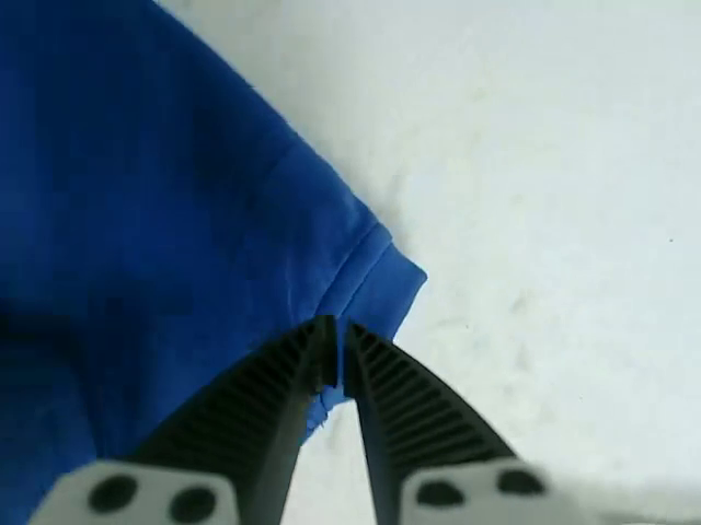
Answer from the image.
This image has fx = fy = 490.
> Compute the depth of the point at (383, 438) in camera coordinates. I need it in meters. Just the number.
0.090
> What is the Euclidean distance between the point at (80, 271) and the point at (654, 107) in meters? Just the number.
0.220
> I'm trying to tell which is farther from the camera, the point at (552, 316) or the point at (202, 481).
point at (552, 316)
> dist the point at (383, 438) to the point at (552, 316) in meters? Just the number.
0.129
